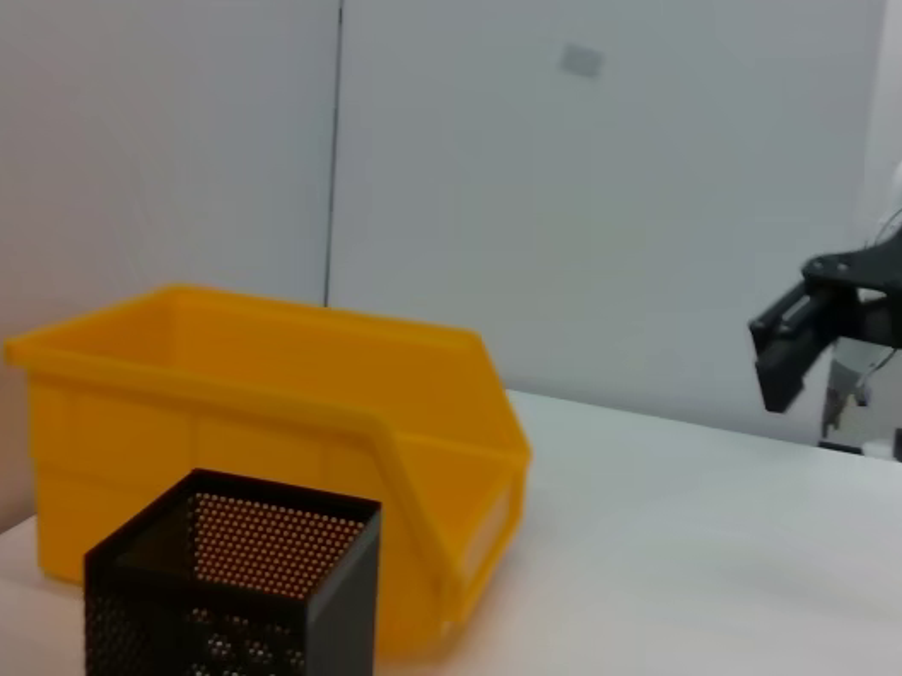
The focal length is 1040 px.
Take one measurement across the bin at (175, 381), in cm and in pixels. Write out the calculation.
Physical span: about 23.4 cm
Edge pixels: (31, 430), (520, 509)
Apparent span = sqrt((520 - 31)^2 + (509 - 430)^2) = 495 px
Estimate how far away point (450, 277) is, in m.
0.83
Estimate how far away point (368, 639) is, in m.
0.35
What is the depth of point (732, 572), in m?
0.55
